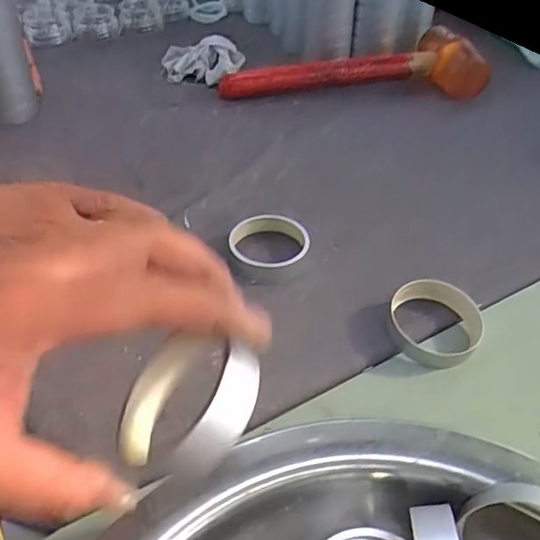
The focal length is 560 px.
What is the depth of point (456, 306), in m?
0.396
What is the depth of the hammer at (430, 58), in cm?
64.0
